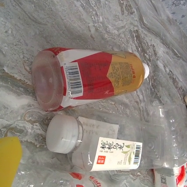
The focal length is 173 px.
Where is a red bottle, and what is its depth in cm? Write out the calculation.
Location: (88, 78)
Edge pixels: (84, 49), (96, 100)
Span in pixels = sqrt((96 - 84)^2 + (100 - 49)^2) = 52 px
Real span: about 5.6 cm
Depth = focal length * real span / span in pixels = 173 * 5.6 / 52 = 18.6 cm
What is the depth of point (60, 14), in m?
0.24
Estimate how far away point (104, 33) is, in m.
0.30
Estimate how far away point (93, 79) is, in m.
0.18
